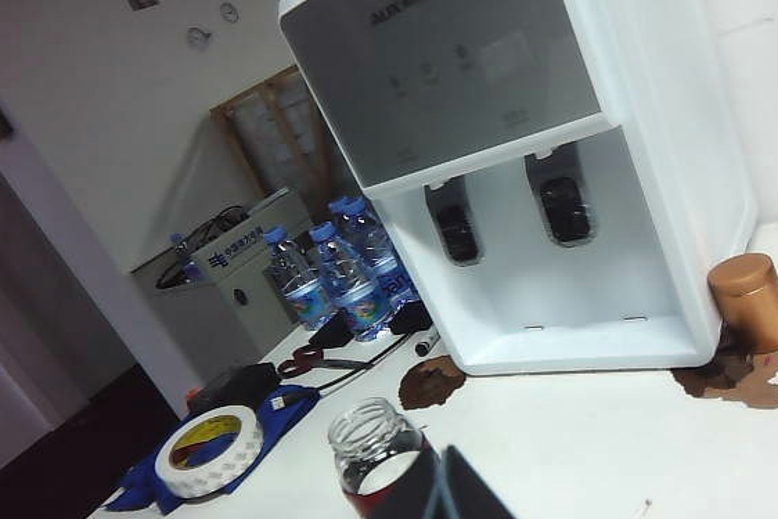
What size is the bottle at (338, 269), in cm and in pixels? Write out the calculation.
True size ≈ 15.7 cm
Endpoints: (312, 228), (378, 330)
Size in pixels = √((378 - 312)² + (330 - 228)²) = 121 px
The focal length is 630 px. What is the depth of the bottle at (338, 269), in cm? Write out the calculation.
Distance = focal length × true size / size in pixels = 630 × 15.7 / 121 = 81.7 cm
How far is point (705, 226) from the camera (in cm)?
49.3
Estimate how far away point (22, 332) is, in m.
3.75
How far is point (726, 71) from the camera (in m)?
0.58
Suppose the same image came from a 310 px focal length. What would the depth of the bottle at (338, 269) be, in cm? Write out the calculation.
Distance = focal length × true size / size in pixels = 310 × 15.7 / 121 = 40.2 cm
